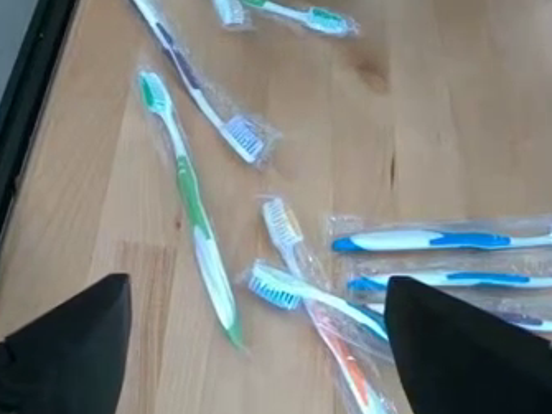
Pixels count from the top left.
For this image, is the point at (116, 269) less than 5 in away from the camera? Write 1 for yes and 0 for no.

0

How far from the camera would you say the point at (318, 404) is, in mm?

about 289 mm

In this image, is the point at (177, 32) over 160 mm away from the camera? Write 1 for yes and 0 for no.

1

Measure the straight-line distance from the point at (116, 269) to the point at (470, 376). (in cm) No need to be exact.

about 24 cm

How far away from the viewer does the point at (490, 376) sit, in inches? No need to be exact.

about 3 in

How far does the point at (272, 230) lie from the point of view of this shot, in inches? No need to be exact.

about 13 in

